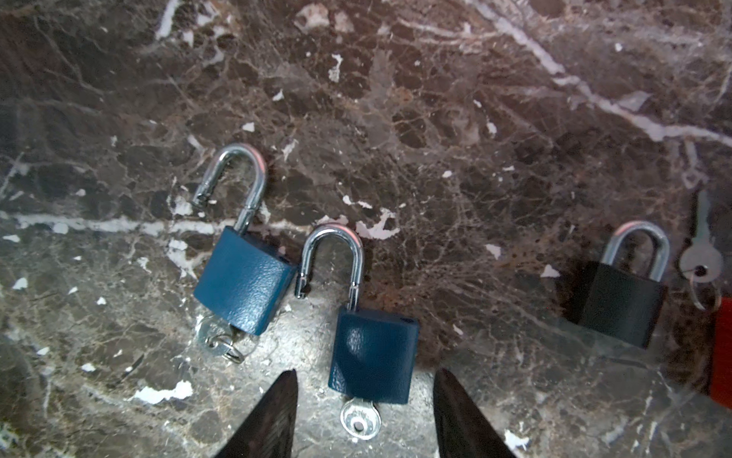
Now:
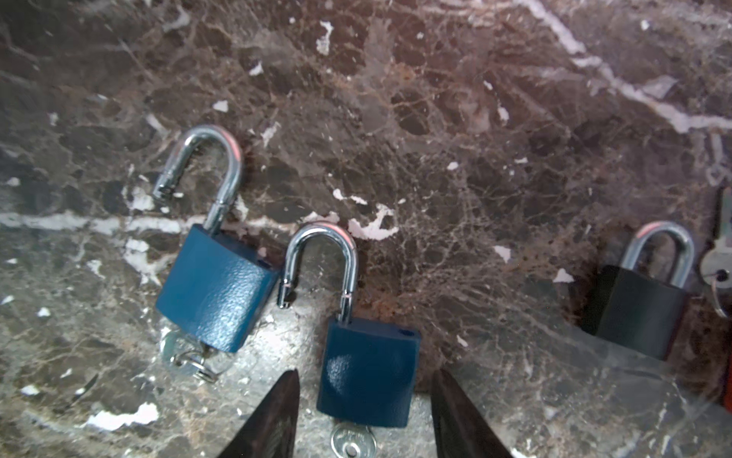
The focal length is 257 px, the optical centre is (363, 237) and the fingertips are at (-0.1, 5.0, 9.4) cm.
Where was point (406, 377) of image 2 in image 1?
[407, 359]
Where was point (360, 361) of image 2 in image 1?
[366, 345]
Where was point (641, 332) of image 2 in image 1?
[622, 322]
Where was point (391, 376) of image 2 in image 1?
[393, 358]
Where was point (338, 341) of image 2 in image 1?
[347, 328]
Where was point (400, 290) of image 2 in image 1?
[401, 283]
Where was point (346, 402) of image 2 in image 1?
[354, 381]
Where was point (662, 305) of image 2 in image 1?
[642, 298]
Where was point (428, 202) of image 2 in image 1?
[426, 205]
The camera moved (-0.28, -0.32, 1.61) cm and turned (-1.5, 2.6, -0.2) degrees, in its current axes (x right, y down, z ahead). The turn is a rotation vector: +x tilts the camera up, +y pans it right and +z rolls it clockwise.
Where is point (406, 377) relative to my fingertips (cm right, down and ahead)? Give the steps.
Same point in image 1: (407, 359)
Lens distortion: small
Corrected for the turn = (407, 359) rotated by (1.5, -2.6, 0.2) degrees = (394, 350)
Parallax in y = 350 - 377 = -27 px
Pixels from centre = 350 - 237 = 113 px
Depth = (focal length * move down - pixels from centre * move ahead) / parallax = (257 * (-0.32) - 113 * 1.61) / (-27) = (-82.24 - 181.93) / (-27) = -264.17 / (-27) = 9.8 cm
Right of the camera ≈ 1.6 cm
Down from the camera ≈ 5.0 cm
From the fingertips = (right, down, depth) - fingertips = (1.6, 5.0, 9.8) - (-0.1, 5.0, 9.4) = (1.7, 0.0, 0.4) cm
Between the fingers? yes
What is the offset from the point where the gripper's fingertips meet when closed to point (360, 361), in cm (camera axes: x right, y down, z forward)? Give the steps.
Same point in image 1: (366, 345)
Lens distortion: small
Corrected for the turn = (366, 345) rotated by (1.5, -2.6, 0.2) degrees = (354, 337)
Parallax in y = 337 - 361 = -24 px
Pixels from centre = 337 - 237 = 100 px
Depth = (focal length * move down - pixels from centre * move ahead) / parallax = (257 * (-0.32) - 100 * 1.61) / (-24) = (-82.24 - 161) / (-24) = -243.24 / (-24) = 10.1 cm
Right of the camera ≈ -0.1 cm
Down from the camera ≈ 4.6 cm
From the fingertips = (right, down, depth) - fingertips = (-0.1, 4.6, 10.1) - (-0.1, 5.0, 9.4) = (0.0, -0.4, 0.7) cm
Between the fingers? maybe
